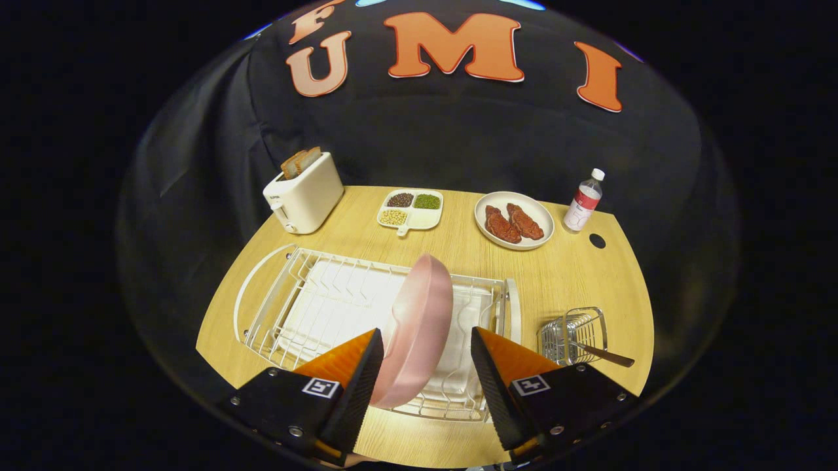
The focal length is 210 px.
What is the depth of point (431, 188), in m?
0.672
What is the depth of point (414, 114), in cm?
48.1
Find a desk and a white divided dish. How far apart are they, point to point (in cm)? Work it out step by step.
Desk: pixel (564, 281), depth ≈ 35.7 cm
White divided dish: pixel (411, 209), depth ≈ 50.2 cm
Gap in the image plane ≈ 35.7 cm
Depth gap = 50.2 − 35.7 = 14.5 cm
Distance = √(gap in the image plane² + depth gap²) = √(35.7² + 14.5²) = 38.5 cm
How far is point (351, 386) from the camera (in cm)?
7.0
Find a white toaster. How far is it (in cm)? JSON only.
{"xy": [304, 193], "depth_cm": 40.4}
